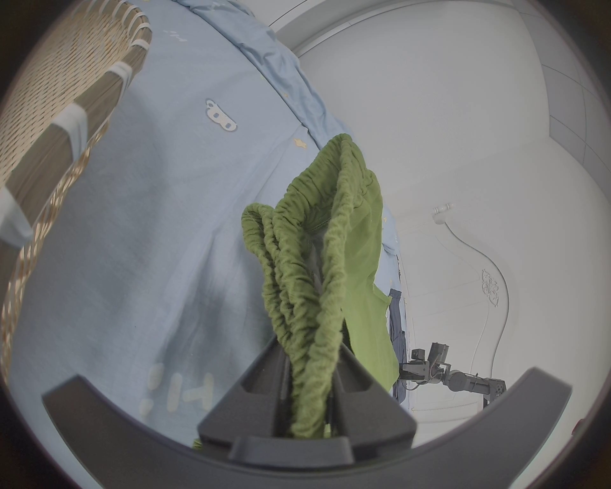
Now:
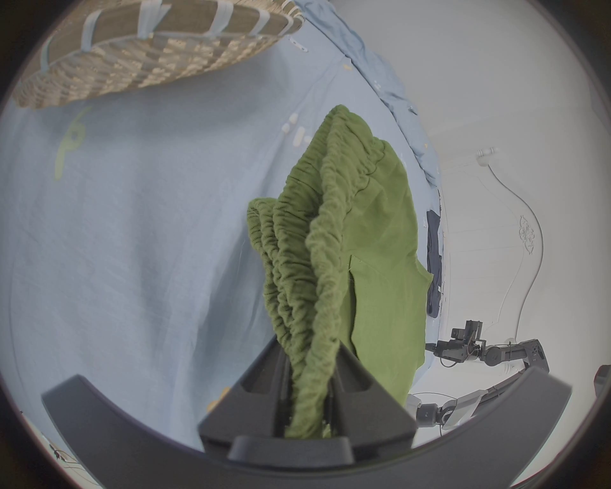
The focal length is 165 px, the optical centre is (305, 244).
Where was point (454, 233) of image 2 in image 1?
[415, 297]
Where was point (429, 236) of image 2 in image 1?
[391, 323]
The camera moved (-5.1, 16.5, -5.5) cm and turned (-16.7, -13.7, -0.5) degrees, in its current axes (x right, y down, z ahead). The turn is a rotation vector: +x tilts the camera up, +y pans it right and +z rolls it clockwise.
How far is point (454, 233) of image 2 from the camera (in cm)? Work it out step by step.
In image 1: (415, 297)
Lens distortion: too large to triangulate
Depth by eye ≈ 81.7 cm
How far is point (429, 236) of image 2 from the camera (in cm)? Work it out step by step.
In image 1: (391, 323)
Lens distortion: too large to triangulate
Depth by eye ≈ 52.9 cm
